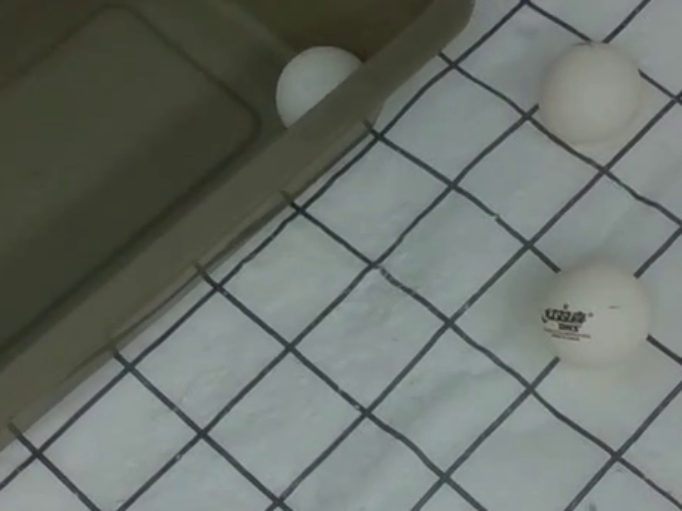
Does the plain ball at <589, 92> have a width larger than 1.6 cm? yes
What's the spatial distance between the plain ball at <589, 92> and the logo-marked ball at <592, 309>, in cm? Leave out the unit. 11.2
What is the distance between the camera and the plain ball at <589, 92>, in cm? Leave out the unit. 54.3
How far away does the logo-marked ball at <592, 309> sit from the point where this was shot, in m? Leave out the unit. 0.474
